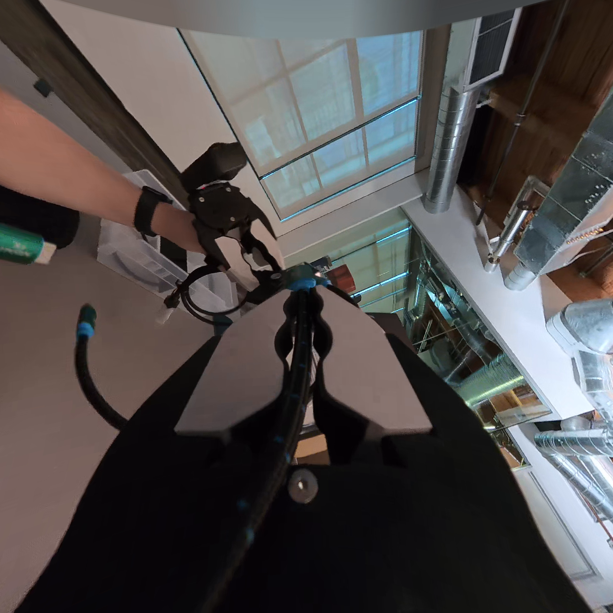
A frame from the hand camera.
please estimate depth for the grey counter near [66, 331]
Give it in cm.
35.5 centimeters

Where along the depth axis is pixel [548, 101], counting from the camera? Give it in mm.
2132 millimeters

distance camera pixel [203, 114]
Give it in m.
2.411 meters

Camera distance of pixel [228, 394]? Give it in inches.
2.9 inches

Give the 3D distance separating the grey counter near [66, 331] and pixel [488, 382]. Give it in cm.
526.2 centimeters

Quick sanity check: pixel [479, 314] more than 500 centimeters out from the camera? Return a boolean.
false

